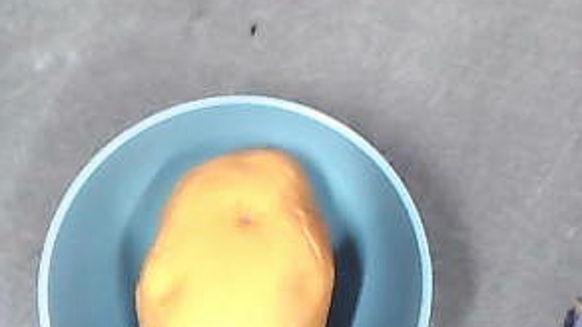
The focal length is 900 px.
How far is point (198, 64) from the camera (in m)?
0.352
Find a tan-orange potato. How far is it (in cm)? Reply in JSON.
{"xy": [238, 292], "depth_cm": 26.4}
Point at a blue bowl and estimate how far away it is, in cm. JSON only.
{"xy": [84, 284], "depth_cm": 27.8}
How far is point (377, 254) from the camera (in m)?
0.300
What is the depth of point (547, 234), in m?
0.321
